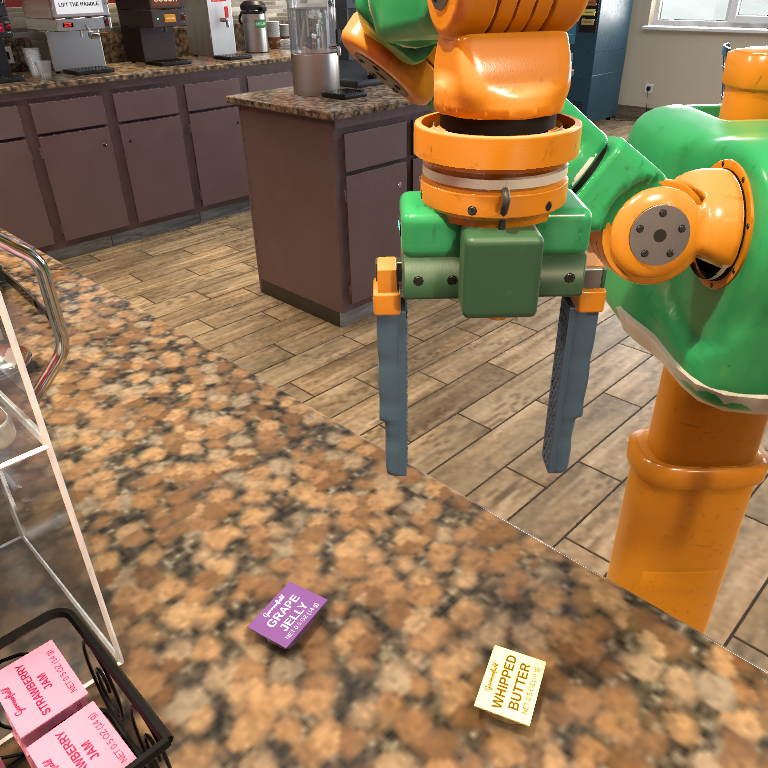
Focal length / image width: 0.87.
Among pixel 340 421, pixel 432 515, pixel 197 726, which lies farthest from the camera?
pixel 340 421

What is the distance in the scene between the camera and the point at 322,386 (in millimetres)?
2576

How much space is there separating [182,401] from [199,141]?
3.739m

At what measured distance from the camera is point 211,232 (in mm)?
4182

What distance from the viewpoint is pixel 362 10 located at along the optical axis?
375mm

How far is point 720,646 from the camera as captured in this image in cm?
49.1

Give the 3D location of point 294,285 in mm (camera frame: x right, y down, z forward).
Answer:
(-415, -457, 3136)

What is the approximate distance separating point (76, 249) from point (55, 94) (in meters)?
0.813

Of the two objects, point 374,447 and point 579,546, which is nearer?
point 374,447

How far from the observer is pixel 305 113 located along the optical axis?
2.576 m

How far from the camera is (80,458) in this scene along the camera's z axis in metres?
0.698

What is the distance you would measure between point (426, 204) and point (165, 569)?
0.410m

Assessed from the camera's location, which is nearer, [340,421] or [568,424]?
[568,424]

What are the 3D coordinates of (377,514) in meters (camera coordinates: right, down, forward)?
(-0.006, 0.119, 0.617)

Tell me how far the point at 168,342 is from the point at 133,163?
337.6 cm

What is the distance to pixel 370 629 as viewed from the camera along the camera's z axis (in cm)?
50.9

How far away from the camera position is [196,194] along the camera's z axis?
4.234 metres

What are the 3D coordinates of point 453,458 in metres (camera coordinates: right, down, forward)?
(0.224, 0.240, 2.177)

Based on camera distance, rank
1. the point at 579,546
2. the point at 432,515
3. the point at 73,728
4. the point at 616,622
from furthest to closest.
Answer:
the point at 579,546 → the point at 432,515 → the point at 616,622 → the point at 73,728

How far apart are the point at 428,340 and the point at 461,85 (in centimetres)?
263.6

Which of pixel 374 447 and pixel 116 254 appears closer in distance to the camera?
pixel 374 447

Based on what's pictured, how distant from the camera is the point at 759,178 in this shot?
1.499ft

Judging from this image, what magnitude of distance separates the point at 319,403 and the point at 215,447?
5.787 feet
